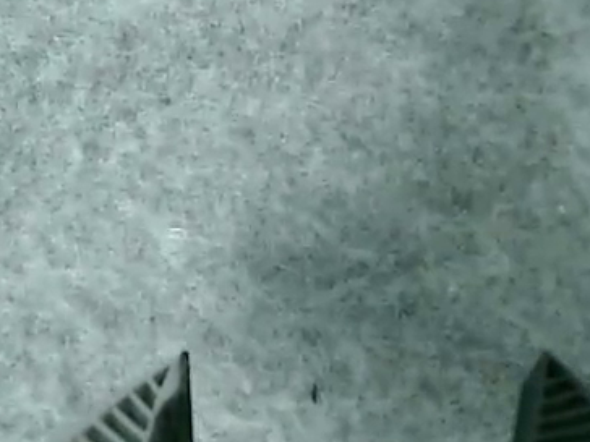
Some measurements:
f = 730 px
<question>what depth is the spot at pixel (305, 340) at
Measure in cm. Leave out the unit.</question>
<answer>17.0</answer>
<question>What is the depth value of the spot at pixel (49, 83), in cm? Leave out the unit.</question>
<answer>17.5</answer>
<question>How much is the distance from the spot at pixel (227, 49) to the spot at pixel (359, 429), in cm? Leave out the unit.</question>
<answer>9.5</answer>
<question>How far apart are the spot at pixel (305, 340) and the spot at pixel (477, 203) in real space, point to point, in cm? Leave out the unit.</question>
<answer>5.2</answer>
<question>The spot at pixel (281, 423) is how far from the camera, in cm? Leave out the unit.</question>
<answer>16.8</answer>
<question>Kindly provide the distance between the spot at pixel (55, 282) and the spot at pixel (49, 83). Measure in cm. Leave out the unit.</question>
<answer>4.8</answer>
<question>What's the depth to the spot at pixel (55, 282), in cm? Leave out the unit.</question>
<answer>17.0</answer>
